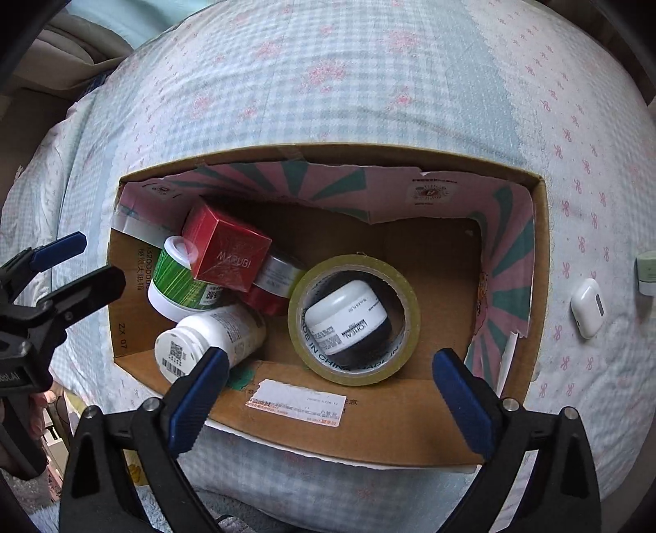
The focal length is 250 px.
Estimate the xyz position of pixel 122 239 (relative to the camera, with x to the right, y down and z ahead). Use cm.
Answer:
(-18.7, -3.8, 17.0)

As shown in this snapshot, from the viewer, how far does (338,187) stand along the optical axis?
14.8 centimetres

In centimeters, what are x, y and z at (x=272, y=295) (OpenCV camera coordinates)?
(-4.1, 1.1, 18.3)

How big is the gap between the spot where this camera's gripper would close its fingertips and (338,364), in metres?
0.06

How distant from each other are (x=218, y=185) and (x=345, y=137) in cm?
11.9

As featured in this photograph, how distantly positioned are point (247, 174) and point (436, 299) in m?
0.17

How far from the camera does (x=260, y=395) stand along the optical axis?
164 millimetres

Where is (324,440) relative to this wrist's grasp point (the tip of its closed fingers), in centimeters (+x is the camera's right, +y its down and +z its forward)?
(-0.3, 5.9, -0.1)

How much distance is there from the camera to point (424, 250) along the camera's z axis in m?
0.19

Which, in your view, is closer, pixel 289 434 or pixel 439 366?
pixel 439 366

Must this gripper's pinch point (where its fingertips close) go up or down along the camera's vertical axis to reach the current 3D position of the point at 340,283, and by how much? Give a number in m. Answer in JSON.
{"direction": "up", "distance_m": 0.035}

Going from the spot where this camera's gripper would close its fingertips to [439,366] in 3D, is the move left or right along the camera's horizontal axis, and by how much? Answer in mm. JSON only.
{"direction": "right", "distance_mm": 50}

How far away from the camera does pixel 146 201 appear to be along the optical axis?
184 millimetres

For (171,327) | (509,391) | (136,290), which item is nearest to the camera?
(509,391)

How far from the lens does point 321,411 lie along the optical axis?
0.500ft

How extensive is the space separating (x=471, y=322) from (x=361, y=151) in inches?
6.24

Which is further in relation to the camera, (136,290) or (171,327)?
(171,327)

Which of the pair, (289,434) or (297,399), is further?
(297,399)

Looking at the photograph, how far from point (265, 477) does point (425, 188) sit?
344mm

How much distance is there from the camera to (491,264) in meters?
0.15

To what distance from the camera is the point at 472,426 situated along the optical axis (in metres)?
0.07

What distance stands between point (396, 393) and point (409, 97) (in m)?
0.26

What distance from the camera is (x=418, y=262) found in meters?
0.19

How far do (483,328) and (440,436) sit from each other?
0.271ft

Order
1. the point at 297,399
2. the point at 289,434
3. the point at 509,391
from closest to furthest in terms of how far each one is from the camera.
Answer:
the point at 509,391, the point at 289,434, the point at 297,399

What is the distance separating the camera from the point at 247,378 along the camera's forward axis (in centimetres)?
18.4

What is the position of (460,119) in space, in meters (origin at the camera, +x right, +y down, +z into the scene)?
(0.122, -0.148, 0.173)
